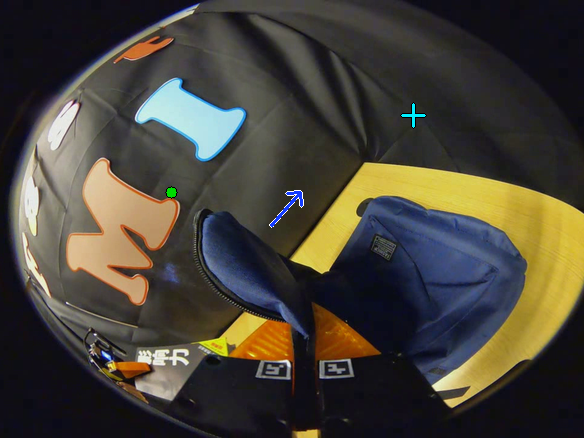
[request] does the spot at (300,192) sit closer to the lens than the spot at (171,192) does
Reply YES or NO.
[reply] NO
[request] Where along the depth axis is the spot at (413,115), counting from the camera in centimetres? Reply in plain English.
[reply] It's roughly 44.6 centimeters from the lens.
